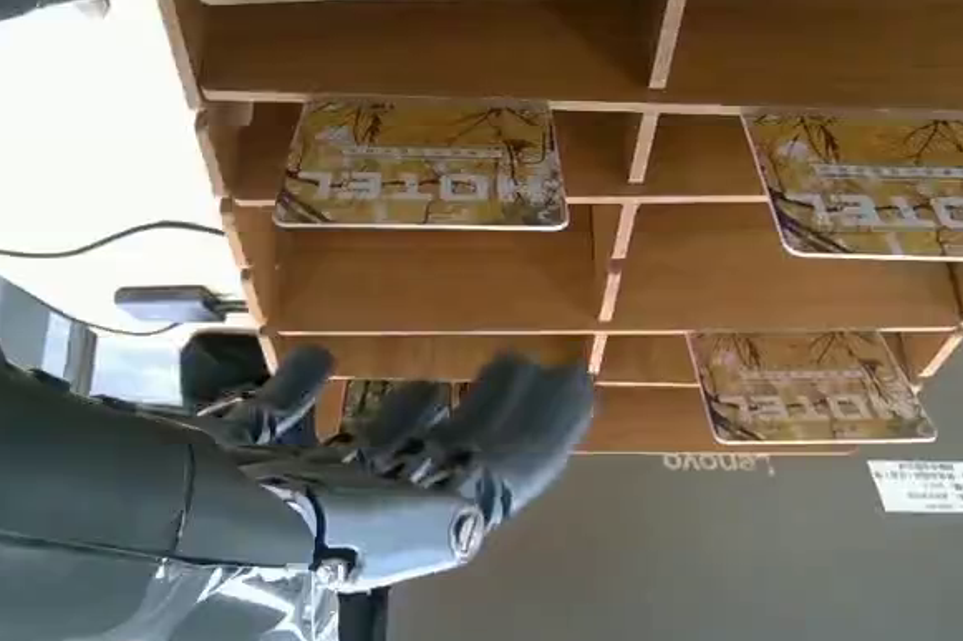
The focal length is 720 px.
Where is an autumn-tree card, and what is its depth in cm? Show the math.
Location: (814, 388)
Edges: (701, 387), (912, 387)
Apparent size = 912 − 701 = 211 px
Real size ≈ 5.5 cm
Depth = focal length × real size ÷ apparent size = 720 × 5.5 ÷ 211 = 18.8 cm
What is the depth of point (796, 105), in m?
0.152
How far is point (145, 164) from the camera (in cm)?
35.0
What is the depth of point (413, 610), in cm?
35.1
